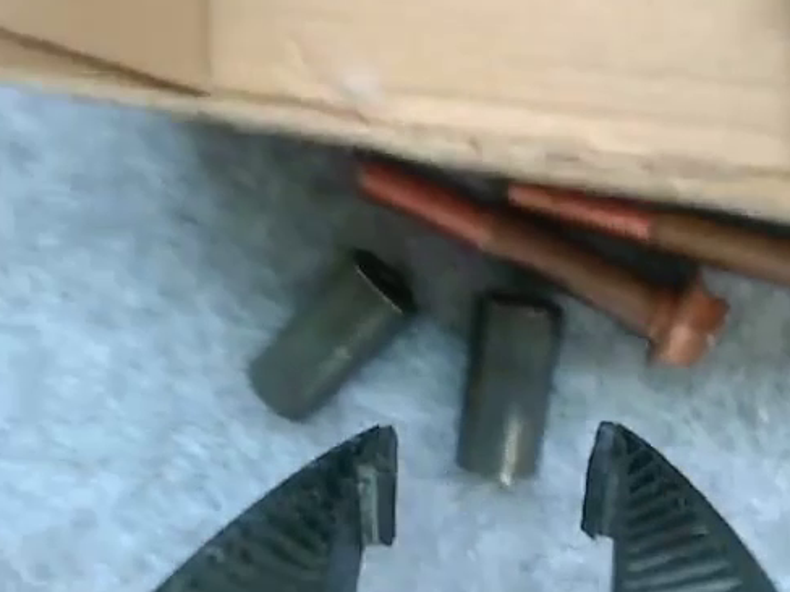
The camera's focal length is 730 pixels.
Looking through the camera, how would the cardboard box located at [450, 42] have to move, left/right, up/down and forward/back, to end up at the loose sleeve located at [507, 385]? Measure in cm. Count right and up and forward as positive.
1.1, -6.8, 0.9
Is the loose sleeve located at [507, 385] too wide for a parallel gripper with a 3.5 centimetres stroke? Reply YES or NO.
NO.
